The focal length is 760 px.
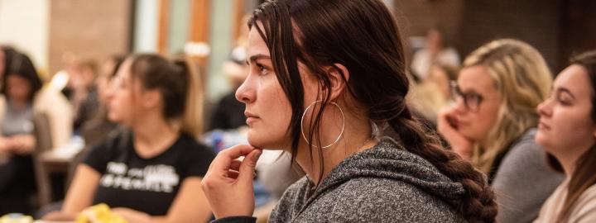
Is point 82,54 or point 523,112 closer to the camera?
point 523,112

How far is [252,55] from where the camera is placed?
1420mm

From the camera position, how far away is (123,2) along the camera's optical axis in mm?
10391

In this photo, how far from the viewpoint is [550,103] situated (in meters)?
2.11

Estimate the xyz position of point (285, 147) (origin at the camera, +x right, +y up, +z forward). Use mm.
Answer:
(-23, -69, 1446)

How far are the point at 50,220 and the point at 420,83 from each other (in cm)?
331

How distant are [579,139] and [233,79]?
15.0 ft

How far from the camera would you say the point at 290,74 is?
4.48 feet

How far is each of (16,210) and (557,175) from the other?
12.0 feet

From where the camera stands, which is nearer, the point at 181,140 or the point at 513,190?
the point at 513,190

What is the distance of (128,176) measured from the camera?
3006 millimetres

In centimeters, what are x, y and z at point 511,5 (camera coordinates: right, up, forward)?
(214, 107, 761)

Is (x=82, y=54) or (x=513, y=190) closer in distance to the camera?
(x=513, y=190)

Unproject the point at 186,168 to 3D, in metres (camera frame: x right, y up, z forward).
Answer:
(-0.44, -0.22, 2.98)

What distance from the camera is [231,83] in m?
6.79

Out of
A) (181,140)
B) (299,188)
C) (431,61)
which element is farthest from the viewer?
(431,61)

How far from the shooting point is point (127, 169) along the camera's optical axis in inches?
119

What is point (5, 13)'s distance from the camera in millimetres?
11578

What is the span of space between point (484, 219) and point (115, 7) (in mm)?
9620

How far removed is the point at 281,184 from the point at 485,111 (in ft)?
3.16

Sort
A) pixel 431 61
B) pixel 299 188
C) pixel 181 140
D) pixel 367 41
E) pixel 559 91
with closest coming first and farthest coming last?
pixel 367 41, pixel 299 188, pixel 559 91, pixel 181 140, pixel 431 61

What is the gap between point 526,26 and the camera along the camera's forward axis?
7656 millimetres

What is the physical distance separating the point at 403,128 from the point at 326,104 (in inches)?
6.6
